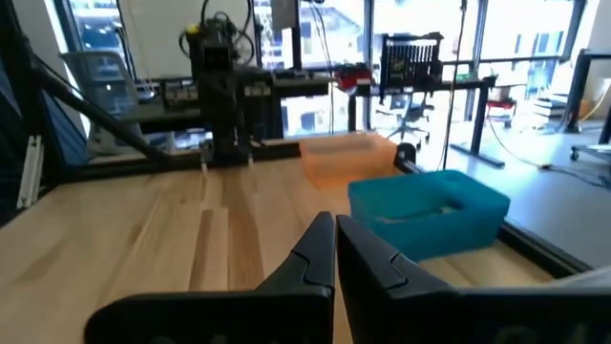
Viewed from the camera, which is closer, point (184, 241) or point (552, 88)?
point (184, 241)

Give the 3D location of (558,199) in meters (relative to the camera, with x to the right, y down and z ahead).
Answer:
(1.838, 0.198, 2.276)

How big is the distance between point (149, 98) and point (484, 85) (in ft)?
8.667

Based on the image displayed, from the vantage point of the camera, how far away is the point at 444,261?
15.08 inches

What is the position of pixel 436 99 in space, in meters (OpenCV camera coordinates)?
(1.453, -0.841, 3.578)

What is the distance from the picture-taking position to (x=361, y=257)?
0.236ft

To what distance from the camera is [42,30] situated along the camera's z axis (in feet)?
8.685

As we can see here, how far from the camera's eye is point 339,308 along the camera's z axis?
1.051ft

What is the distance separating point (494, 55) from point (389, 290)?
4922 mm

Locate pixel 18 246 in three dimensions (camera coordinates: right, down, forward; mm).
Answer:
(-429, 108, 449)

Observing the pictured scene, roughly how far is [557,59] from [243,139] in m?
5.104

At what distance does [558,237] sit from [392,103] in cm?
212.8

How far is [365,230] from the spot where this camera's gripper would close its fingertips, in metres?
0.020

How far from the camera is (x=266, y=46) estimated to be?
3.246 metres

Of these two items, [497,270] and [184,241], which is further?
[184,241]

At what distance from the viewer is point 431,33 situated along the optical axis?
226.7 centimetres

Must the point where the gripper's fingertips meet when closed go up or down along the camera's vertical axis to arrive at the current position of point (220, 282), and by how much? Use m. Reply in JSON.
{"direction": "down", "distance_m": 0.111}

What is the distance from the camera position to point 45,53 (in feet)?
8.863

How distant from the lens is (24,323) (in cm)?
31.7

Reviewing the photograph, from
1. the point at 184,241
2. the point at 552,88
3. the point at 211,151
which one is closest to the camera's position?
the point at 184,241

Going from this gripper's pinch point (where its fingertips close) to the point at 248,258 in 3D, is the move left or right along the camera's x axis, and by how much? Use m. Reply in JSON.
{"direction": "left", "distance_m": 0.092}

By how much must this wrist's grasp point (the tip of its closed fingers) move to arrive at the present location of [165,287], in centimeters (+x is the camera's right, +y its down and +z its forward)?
(-18.1, 11.5, 25.0)

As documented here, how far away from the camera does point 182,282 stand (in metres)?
0.365

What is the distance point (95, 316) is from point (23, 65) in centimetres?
76.9

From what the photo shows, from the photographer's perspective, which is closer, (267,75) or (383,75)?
(267,75)

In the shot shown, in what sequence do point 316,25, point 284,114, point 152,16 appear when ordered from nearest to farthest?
point 152,16 → point 316,25 → point 284,114

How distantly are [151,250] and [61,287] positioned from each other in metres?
0.102
